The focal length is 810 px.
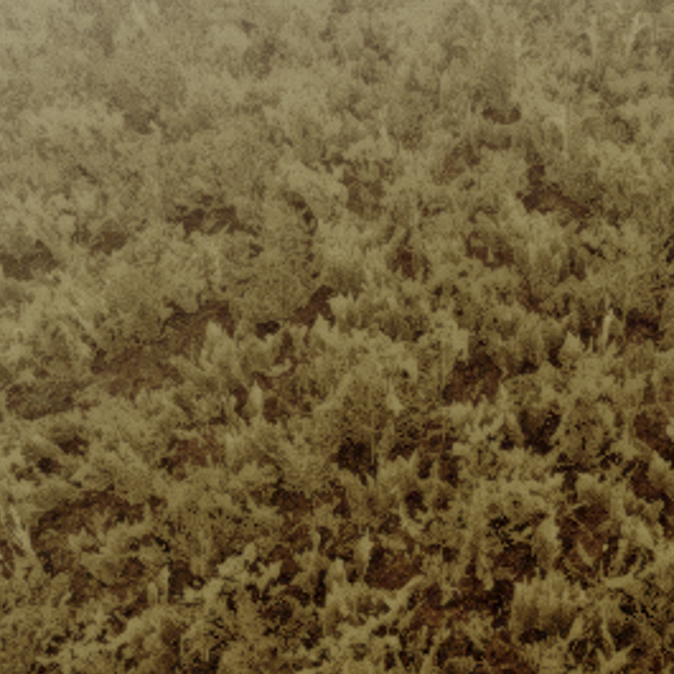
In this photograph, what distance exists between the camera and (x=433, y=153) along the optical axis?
6285 millimetres

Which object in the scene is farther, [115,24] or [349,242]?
[115,24]

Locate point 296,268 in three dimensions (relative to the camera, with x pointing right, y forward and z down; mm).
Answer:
(-221, 5208, -445)

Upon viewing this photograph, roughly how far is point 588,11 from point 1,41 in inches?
199

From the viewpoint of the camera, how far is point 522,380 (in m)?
4.50

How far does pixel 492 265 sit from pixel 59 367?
8.86 ft

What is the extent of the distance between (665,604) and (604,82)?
4470 mm

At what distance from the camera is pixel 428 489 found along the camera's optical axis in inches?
173

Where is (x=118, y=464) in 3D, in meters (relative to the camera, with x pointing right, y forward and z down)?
(-1.01, 4.42, 0.58)

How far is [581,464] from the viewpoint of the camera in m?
4.44

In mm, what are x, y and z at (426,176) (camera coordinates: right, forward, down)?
(661, 5905, -1185)

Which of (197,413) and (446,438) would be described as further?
(197,413)

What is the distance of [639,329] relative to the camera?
16.3 feet

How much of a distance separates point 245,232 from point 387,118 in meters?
1.66

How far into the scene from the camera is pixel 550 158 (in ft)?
19.7

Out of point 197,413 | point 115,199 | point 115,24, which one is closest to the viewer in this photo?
point 197,413

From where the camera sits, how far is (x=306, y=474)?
14.6ft

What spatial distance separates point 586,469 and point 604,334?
2.61 ft

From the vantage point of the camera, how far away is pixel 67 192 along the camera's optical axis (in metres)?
6.58

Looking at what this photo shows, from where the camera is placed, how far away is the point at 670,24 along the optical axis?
6.73m

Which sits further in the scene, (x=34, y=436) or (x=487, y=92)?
(x=487, y=92)

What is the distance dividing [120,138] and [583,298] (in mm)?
3837

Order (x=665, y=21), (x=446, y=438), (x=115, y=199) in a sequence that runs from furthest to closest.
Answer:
(x=665, y=21) → (x=115, y=199) → (x=446, y=438)
